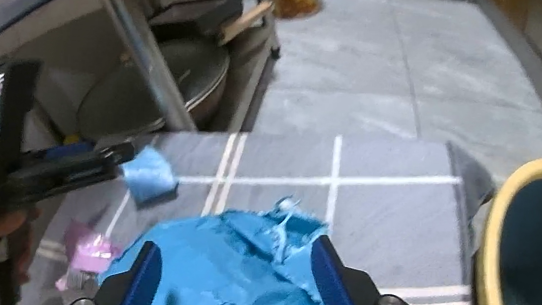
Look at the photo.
- true width of the mask @ (148, 179): 2.1 inches
- estimated depth of the mask @ (148, 179): 13.0 inches
- depth reading for the pink wrapper @ (86, 254): 8.0 inches
- depth to the crumpled blue paper @ (237, 303): 5.4 inches
